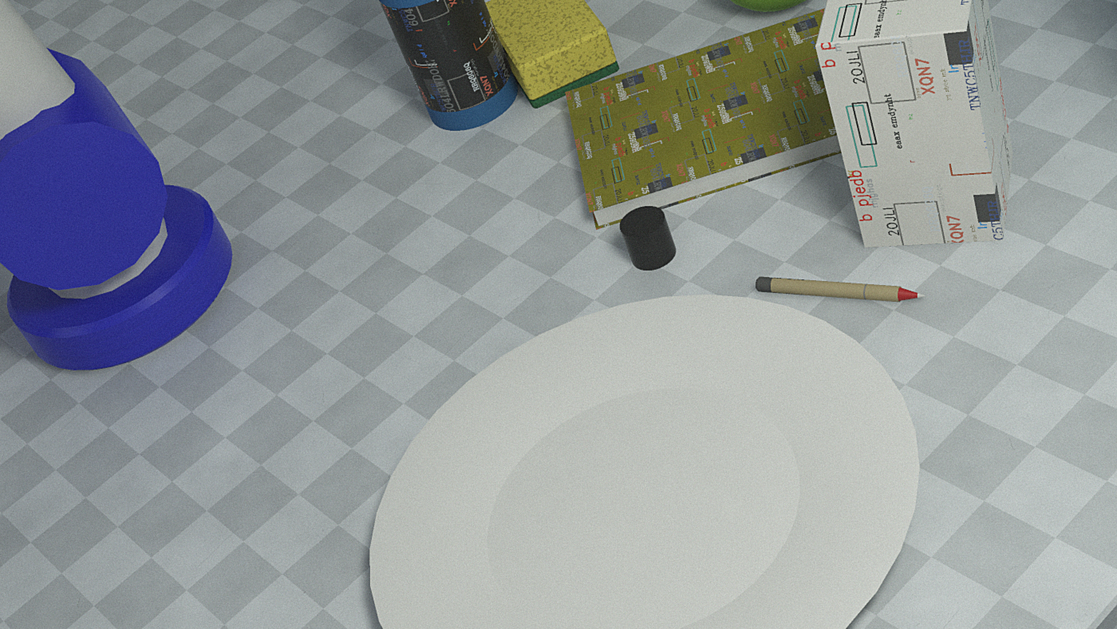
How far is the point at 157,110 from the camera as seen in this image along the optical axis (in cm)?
120.3

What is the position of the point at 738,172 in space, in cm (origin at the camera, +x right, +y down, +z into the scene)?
(9.9, -7.9, 94.3)

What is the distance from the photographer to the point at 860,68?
2.620ft

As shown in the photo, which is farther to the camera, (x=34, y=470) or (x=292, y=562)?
(x=34, y=470)

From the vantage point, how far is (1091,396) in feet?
2.504

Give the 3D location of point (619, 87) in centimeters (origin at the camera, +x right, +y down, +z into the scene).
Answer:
(3.7, -13.6, 102.6)

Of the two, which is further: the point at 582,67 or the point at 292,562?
the point at 582,67

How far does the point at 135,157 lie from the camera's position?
942mm

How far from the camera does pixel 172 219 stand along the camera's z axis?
1.030 meters

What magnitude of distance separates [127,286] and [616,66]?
325 millimetres

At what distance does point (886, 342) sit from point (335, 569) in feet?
0.946

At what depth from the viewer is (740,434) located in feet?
2.641

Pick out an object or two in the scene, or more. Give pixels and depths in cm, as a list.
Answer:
- sponge (552, 45): 104.7 cm
- box (918, 118): 81.1 cm

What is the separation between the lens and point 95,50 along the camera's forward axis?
1299 millimetres

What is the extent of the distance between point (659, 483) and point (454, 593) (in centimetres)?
10.8

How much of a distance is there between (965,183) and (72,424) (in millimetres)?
511

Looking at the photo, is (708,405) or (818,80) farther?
(818,80)

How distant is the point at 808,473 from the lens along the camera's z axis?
773 millimetres
